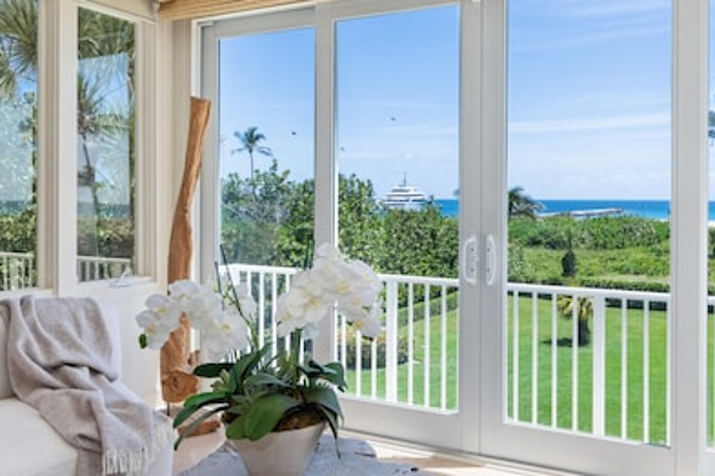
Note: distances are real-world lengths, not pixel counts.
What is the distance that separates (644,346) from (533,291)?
573 millimetres

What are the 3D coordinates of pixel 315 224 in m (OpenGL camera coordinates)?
(-0.22, 0.08, -3.65)

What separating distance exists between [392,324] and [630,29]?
1.96 m

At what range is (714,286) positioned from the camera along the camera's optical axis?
2936 millimetres

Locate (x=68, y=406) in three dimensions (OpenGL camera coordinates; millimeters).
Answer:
(-1072, -621, -2555)

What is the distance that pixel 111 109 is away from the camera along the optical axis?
12.3ft

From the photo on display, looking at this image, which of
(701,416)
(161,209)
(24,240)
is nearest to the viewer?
(701,416)

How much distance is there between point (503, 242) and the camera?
3.18 metres

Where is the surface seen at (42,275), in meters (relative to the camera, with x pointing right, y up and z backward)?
(-1.56, -0.18, -3.39)

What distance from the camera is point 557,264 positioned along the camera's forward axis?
10.3 feet

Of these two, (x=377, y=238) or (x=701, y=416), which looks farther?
(x=377, y=238)

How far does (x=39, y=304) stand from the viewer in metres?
2.93

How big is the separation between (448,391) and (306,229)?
1.17 metres

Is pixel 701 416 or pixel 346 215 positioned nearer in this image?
pixel 701 416

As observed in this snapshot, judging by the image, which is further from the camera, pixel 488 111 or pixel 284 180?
pixel 284 180

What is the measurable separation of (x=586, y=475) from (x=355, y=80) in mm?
2177

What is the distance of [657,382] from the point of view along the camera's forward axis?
3.26 meters

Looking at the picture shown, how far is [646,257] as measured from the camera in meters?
2.97

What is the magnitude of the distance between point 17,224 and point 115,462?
1426 millimetres

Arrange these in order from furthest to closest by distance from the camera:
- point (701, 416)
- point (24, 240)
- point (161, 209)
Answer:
point (161, 209) → point (24, 240) → point (701, 416)

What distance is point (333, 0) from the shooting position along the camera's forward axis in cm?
353

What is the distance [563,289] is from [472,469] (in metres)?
0.92

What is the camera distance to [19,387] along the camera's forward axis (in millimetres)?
2719
